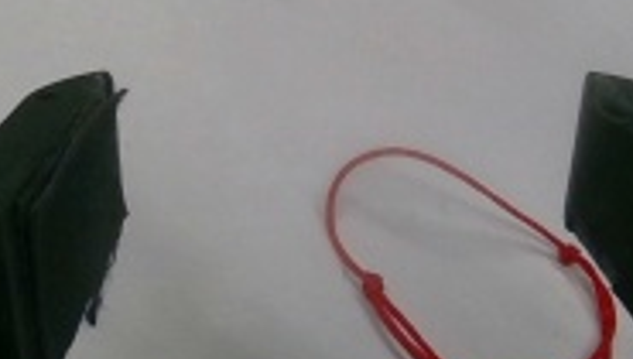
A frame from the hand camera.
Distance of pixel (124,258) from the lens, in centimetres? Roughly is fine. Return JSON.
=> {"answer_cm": 15}
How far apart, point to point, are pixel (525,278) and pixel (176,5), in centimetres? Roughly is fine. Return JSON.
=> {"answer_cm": 11}
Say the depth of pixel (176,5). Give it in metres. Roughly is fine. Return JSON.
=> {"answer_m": 0.20}
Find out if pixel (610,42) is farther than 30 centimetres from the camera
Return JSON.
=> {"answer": false}
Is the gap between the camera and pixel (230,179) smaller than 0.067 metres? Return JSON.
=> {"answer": false}
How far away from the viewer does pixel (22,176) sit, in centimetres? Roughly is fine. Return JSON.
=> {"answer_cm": 7}
